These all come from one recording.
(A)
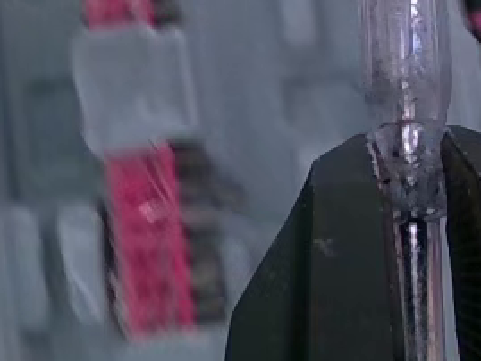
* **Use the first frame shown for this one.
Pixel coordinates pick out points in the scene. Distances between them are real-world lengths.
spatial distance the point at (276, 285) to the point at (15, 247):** 13.2 cm
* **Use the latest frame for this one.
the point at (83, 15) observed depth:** 19.3 cm
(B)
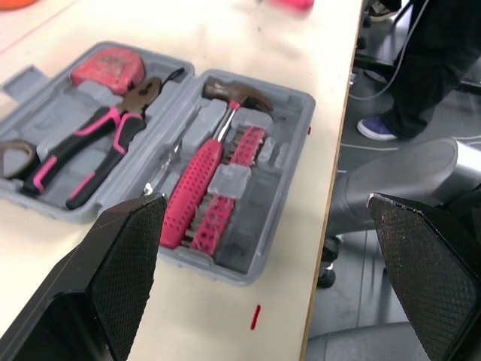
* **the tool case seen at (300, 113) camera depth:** 29.3 cm
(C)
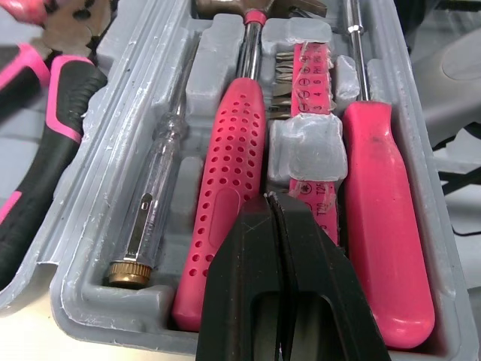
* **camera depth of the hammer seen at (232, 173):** 10.4 cm
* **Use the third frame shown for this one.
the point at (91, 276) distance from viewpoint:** 8.9 cm
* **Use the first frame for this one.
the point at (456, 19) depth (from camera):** 17.5 cm
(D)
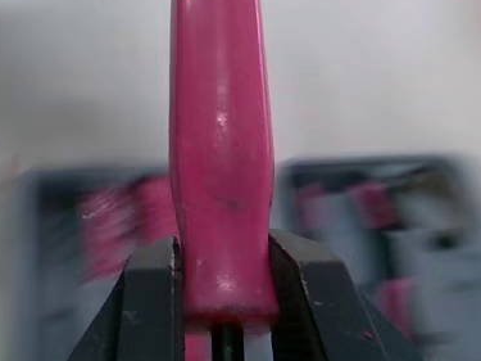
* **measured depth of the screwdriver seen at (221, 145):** 9.6 cm
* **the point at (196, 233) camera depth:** 8.9 cm
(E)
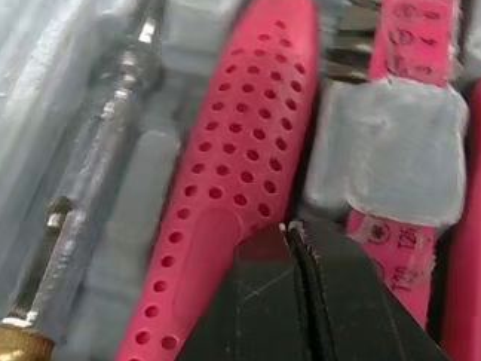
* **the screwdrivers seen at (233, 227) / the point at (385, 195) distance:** 2.8 cm
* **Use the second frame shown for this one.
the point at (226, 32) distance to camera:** 38.9 cm
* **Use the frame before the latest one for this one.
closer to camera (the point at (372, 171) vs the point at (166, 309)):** the point at (166, 309)
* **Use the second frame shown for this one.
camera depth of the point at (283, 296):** 20.2 cm
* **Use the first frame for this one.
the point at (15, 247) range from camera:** 19.0 cm
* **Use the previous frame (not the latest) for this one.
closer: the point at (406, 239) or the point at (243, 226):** the point at (243, 226)
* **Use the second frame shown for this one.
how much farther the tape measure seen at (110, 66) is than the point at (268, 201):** 6.3 cm
